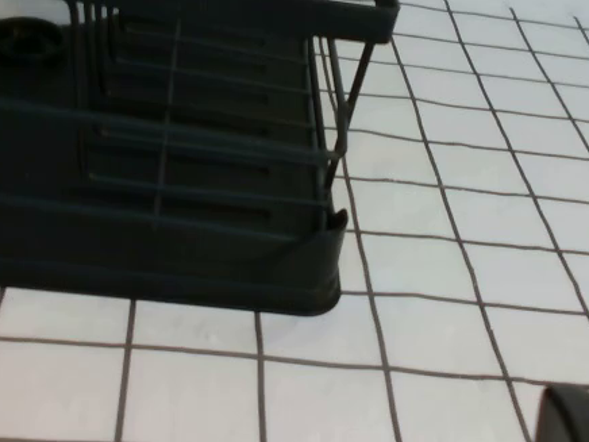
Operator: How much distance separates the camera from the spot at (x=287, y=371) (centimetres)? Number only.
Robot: 35.1
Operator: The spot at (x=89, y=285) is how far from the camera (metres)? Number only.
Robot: 0.352
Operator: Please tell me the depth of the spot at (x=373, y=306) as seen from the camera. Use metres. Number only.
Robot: 0.392
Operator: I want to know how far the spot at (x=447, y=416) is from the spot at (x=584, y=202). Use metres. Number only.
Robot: 0.203
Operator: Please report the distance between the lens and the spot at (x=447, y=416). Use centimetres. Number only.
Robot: 35.6
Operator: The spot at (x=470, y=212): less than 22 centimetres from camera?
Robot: No
